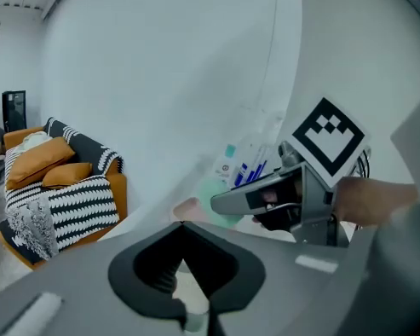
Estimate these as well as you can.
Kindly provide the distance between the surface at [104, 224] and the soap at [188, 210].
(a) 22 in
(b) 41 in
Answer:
a
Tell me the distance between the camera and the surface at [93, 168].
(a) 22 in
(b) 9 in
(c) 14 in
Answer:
a
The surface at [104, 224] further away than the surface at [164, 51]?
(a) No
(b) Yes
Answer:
b
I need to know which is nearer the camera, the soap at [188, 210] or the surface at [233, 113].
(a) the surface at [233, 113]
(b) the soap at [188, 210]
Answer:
b
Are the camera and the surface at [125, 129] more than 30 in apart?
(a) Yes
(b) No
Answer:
b
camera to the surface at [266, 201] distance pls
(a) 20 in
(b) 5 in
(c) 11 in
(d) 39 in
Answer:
b
